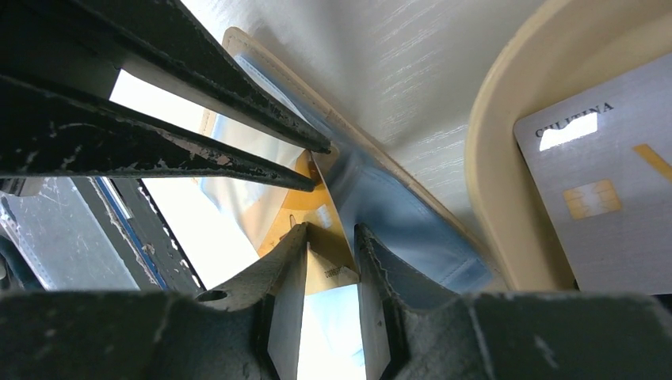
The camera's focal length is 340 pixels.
what is distance of point [169, 26] to the camera
Report lengths in inches. -> about 3.0 in
Is point [583, 187] or is point [154, 185] the farther one from the camera? -> point [154, 185]
Point [52, 131] — depth in inches? -> about 2.6 in
From the camera, how far is point [409, 161] in inches? -> about 5.2 in
depth of point [419, 133]
Report lengths in inches. -> about 4.9 in
